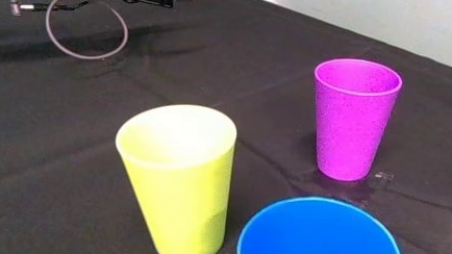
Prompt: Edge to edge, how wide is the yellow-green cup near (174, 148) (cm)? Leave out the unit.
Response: 5.3

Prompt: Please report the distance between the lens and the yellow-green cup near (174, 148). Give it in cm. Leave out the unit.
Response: 24.9

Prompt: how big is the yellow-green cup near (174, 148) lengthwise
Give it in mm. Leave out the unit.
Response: 93

